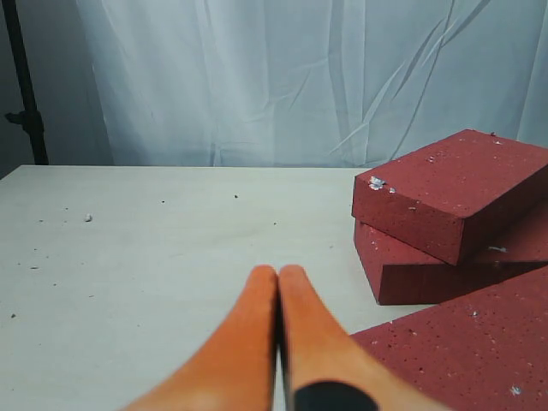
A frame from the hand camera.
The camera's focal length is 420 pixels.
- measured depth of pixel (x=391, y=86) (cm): 70.1
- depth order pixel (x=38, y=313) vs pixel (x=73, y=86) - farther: pixel (x=73, y=86)
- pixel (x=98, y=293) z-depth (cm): 41.8
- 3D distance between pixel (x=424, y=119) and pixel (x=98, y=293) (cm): 57.2
